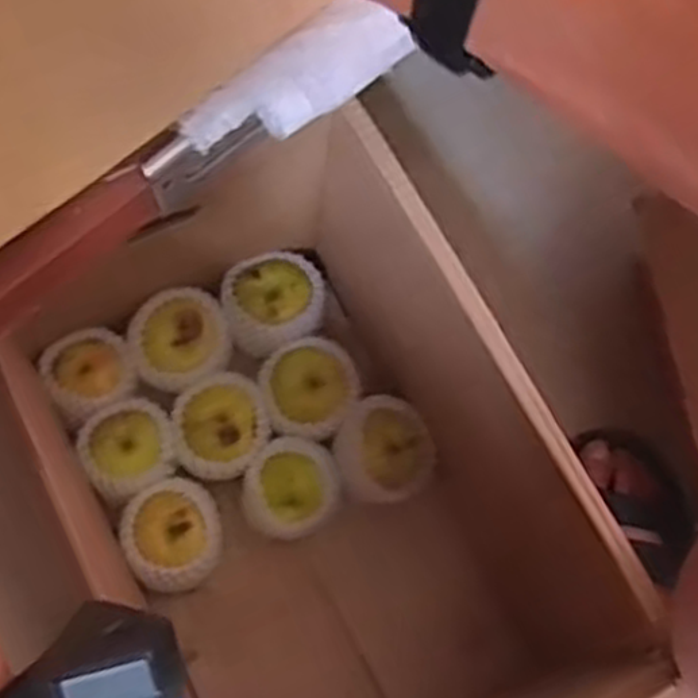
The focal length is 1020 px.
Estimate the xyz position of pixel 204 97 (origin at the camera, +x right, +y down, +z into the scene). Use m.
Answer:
(-0.063, -0.110, 0.441)

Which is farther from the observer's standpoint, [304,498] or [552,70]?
[304,498]

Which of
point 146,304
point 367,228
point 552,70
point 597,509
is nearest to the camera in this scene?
point 552,70

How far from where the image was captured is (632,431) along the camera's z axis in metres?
0.83

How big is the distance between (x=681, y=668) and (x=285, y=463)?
0.32 metres

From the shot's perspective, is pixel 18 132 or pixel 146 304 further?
pixel 146 304

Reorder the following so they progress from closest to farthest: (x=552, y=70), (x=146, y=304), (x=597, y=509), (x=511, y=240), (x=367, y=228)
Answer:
1. (x=552, y=70)
2. (x=597, y=509)
3. (x=367, y=228)
4. (x=146, y=304)
5. (x=511, y=240)

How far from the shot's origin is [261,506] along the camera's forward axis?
76.4 cm

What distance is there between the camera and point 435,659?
76.2 cm

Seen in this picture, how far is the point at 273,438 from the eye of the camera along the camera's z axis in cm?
76.5

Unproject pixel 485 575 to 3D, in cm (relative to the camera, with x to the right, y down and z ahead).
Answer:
(10.3, 17.2, 77.9)

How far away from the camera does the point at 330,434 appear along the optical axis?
0.77 metres

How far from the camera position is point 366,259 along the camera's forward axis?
0.75 meters

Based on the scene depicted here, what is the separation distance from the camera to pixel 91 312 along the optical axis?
774 millimetres

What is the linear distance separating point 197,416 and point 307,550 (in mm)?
132

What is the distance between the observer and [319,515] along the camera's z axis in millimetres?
763

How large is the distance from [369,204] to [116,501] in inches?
11.54

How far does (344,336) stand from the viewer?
85.0 cm

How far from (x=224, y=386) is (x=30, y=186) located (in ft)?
1.24

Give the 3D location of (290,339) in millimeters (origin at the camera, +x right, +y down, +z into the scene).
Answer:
(-46, -7, 792)

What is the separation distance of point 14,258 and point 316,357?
39.5 cm

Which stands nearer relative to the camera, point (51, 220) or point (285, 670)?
point (51, 220)

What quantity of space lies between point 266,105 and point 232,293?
0.37m
